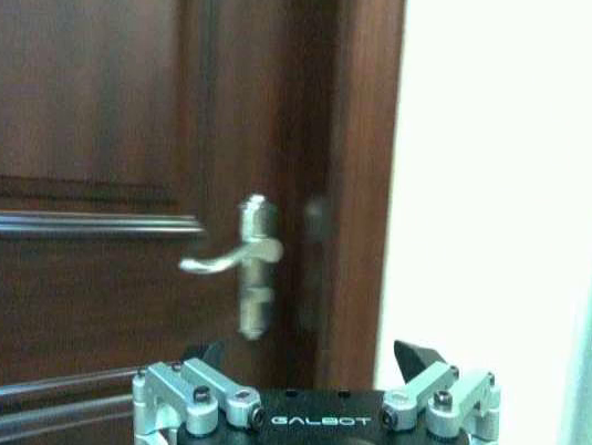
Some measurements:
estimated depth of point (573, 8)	0.590 meters
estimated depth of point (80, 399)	0.417 meters
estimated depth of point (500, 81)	0.536 meters
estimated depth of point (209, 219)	0.464 meters
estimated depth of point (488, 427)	0.146 meters
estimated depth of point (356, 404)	0.132 meters
